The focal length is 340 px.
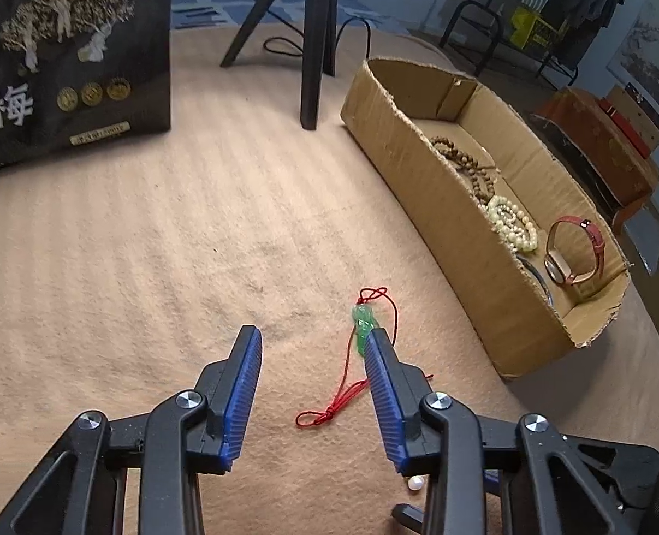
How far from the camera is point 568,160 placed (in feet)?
4.23

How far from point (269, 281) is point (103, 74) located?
0.18 metres

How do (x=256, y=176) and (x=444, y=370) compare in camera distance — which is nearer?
(x=444, y=370)

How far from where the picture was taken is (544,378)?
7.96 inches

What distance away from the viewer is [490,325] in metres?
0.19

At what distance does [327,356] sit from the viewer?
17.0cm

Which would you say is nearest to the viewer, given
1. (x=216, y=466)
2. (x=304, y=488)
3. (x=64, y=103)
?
(x=216, y=466)

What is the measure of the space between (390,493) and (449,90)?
1.144 ft

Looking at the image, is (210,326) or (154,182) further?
(154,182)

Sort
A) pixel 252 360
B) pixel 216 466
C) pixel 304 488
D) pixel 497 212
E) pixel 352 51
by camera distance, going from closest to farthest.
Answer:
pixel 216 466 → pixel 252 360 → pixel 304 488 → pixel 497 212 → pixel 352 51

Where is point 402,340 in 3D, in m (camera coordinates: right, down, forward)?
(0.042, 0.042, 0.187)

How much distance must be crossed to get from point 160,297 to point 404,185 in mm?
172

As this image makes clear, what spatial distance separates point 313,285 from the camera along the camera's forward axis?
189 mm

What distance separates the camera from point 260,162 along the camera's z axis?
0.23 m

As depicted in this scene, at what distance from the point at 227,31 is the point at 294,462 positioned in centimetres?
45.2

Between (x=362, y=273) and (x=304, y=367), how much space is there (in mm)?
69

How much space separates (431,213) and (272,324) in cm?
12.1

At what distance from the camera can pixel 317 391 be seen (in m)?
0.16

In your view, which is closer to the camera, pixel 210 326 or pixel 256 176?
pixel 210 326

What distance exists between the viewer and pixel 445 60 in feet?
1.66

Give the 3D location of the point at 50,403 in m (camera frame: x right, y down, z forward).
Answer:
(-0.133, 0.069, 0.110)

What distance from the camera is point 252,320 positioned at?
0.17 meters

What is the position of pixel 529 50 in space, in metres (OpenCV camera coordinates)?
(1.311, -1.350, 1.527)
